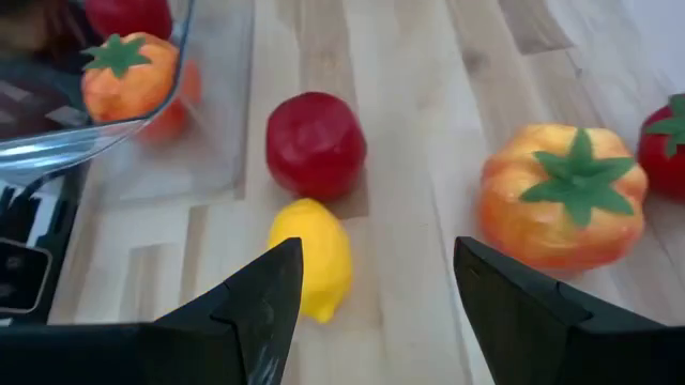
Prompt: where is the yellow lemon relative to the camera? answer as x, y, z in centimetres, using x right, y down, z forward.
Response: [-2.0, 3.2, 19.0]

